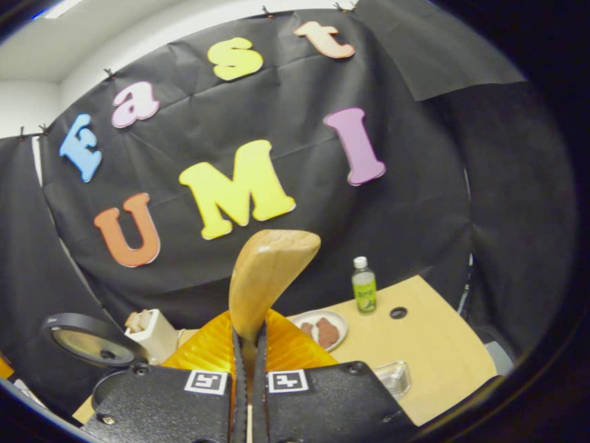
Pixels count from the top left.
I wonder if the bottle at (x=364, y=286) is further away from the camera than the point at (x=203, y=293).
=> No.
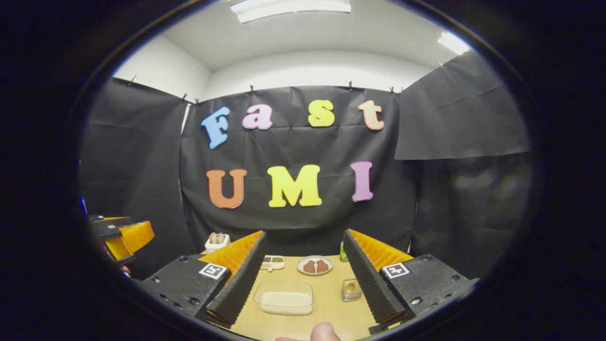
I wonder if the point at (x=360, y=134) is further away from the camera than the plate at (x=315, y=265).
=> Yes.
